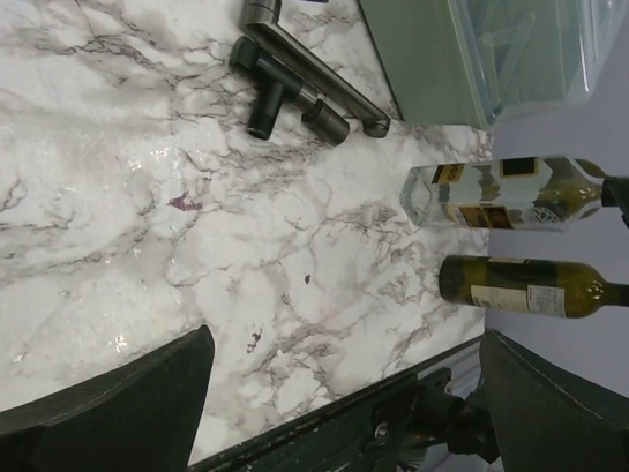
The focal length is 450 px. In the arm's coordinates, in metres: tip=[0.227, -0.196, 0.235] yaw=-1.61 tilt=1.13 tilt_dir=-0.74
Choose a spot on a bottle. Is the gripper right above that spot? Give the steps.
Bottle: at (545, 193)
Where the gripper would land: (69, 289)
Gap right in the image ≈ 0.370 m
Gap up in the image ≈ 0.076 m
Image right, in the arm's axes = (cos(yaw), sin(yaw)) = (cos(-1.61), sin(-1.61)) = (-0.039, -0.999)
Image up, in the arm's axes = (-sin(yaw), cos(yaw)) = (0.999, -0.039)
Move = gap right × image right + gap up × image up = 0.370 × (-0.039, -0.999) + 0.076 × (0.999, -0.039) = (0.061, -0.373) m
Goal = tip + move = (0.227, -0.196) + (0.061, -0.373) = (0.288, -0.569) m
Distance to move = √(0.061² + (-0.373)²) = 0.378 m
Lined up (within 0.02 m)? 0.378 ≥ 0.02, so no
